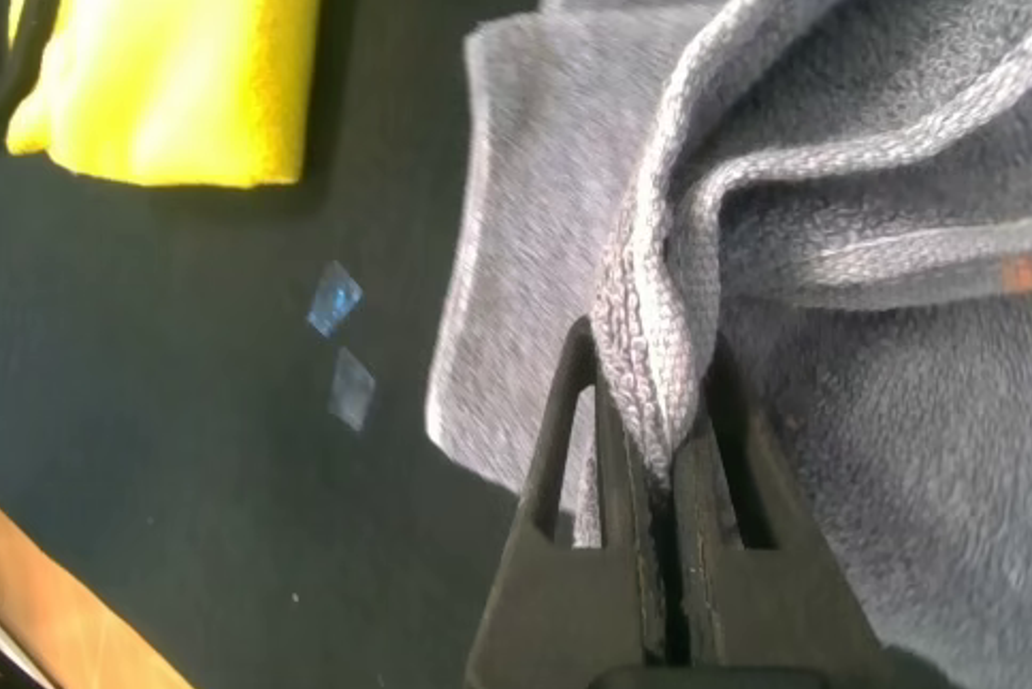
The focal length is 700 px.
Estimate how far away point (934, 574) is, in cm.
19.8
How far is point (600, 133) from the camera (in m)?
0.25
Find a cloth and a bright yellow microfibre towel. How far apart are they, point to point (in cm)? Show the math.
Cloth: at (932, 193), depth ≈ 18.5 cm
Bright yellow microfibre towel: at (165, 105), depth ≈ 24.9 cm
Gap across the image ≈ 25.0 cm
Depth gap = 24.9 - 18.5 = 6.4 cm
Distance = √(gap across the image² + depth gap²) = √(25.0² + 6.4²) = 25.8 cm
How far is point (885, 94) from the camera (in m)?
0.19
